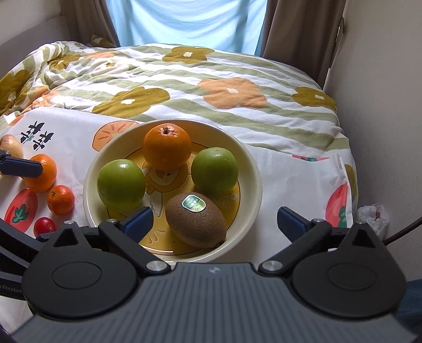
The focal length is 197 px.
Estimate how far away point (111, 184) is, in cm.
17.2
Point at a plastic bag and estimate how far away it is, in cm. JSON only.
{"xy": [373, 213], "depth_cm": 51.4}
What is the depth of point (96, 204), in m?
0.184
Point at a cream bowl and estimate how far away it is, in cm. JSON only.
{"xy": [253, 169], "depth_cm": 22.3}
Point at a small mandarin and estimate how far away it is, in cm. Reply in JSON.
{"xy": [61, 199], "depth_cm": 17.8}
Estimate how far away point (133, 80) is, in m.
0.815
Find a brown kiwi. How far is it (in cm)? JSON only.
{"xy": [196, 224], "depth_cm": 16.3}
